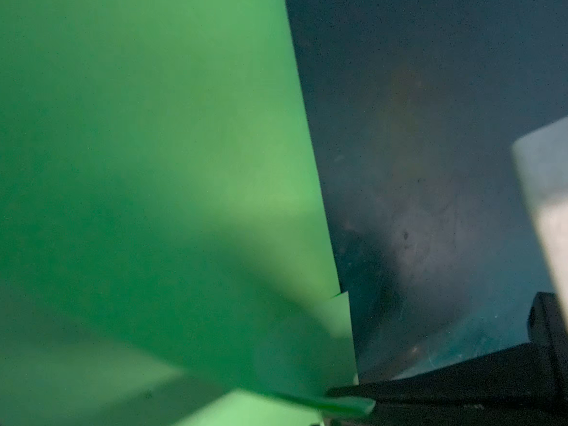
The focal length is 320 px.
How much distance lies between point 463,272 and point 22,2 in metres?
0.178

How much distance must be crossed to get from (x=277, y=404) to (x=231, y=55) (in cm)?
10.8

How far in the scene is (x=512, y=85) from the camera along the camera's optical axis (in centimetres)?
14.2

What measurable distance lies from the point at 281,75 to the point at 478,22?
90mm

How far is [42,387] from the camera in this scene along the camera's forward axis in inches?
3.30

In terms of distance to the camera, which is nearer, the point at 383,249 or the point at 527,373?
the point at 527,373

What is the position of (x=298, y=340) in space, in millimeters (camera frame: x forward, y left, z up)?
(116, -6, -44)

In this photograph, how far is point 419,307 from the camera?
5.71 inches

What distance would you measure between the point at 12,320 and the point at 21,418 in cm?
2.4

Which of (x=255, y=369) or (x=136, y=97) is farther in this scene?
(x=255, y=369)

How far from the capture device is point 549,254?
0.143 feet

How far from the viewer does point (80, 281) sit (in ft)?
0.273

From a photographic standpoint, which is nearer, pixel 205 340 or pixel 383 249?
pixel 205 340

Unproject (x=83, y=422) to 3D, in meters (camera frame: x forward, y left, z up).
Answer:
(0.089, 0.052, -0.052)

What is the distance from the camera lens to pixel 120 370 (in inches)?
3.58

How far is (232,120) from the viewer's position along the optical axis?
0.091 meters

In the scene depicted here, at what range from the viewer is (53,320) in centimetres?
8.2

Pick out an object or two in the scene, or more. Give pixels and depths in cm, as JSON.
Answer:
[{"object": "paper", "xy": [91, 155], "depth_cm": 7.9}]
